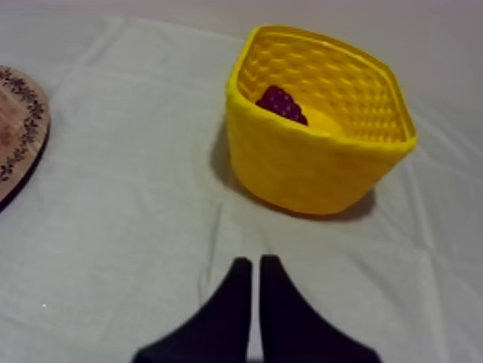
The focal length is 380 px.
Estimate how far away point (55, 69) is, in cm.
42.2
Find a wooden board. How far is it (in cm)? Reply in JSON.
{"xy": [4, 145], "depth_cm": 31.0}
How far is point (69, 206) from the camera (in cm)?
29.5
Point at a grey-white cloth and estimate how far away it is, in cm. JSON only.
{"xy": [110, 241], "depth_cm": 28.5}
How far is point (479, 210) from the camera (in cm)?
45.8
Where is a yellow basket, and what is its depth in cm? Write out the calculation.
Pixel: (312, 169)
Edges: (226, 91), (401, 160)
Span in the image = √((401 - 226)² + (160 - 91)²) = 188 px
Actual span ≈ 15.9 cm
Depth = focal length · actual span / span in the image = 380 · 15.9 / 188 = 32.1 cm
